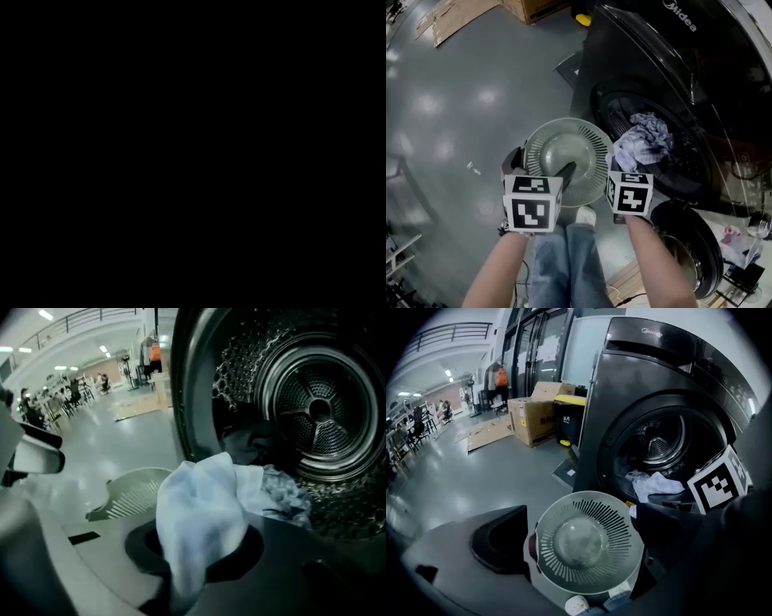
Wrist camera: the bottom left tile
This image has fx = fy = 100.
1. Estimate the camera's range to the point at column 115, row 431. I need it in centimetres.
Estimated at 102.2 centimetres.
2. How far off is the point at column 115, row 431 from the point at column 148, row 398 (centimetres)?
Somewhere around 110.9 centimetres.
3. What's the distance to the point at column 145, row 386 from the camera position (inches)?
I'd estimate 106.4 inches.
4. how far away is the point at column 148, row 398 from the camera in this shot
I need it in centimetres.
172.0 centimetres from the camera.
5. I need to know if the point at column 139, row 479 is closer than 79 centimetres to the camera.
Yes.
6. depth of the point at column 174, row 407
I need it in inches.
About 8.0 inches from the camera.
